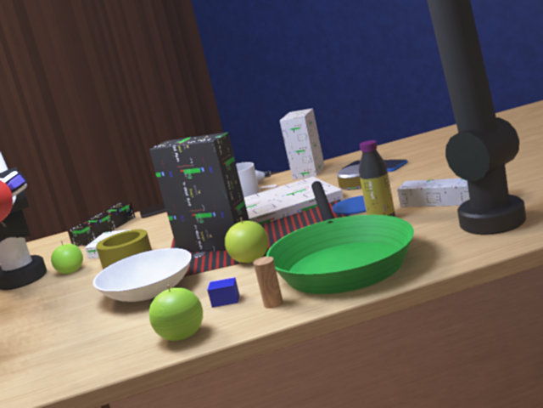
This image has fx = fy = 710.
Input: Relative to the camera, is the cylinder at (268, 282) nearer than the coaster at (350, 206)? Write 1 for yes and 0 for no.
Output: 1
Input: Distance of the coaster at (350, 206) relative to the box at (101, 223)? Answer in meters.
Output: 0.59 meters
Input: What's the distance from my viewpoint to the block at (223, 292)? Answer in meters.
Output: 1.10 meters
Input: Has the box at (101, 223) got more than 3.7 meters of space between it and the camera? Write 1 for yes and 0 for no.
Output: 0
